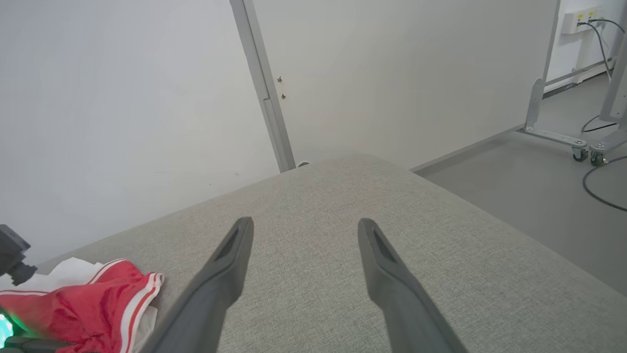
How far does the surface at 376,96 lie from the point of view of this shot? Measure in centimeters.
74.1 centimeters
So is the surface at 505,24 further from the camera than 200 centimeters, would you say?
No
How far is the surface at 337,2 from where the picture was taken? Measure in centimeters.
60.5 centimeters
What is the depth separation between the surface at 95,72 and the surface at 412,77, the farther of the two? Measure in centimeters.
34.1 centimeters
